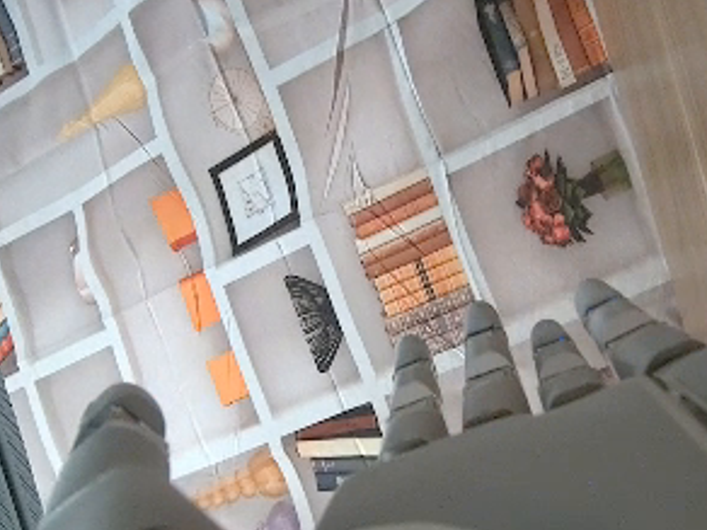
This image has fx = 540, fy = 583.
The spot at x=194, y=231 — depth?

Looks like 683 millimetres.

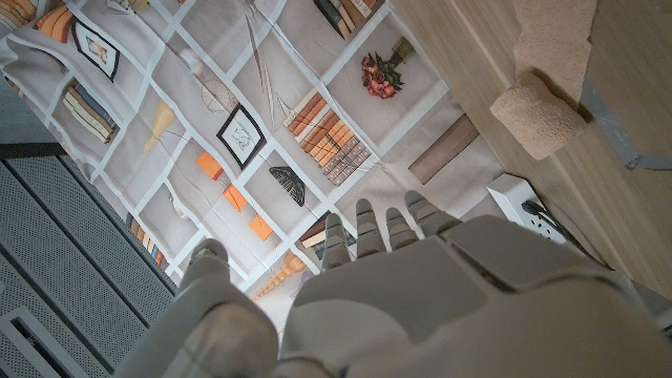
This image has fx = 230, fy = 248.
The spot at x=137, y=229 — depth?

Looks like 670 millimetres.

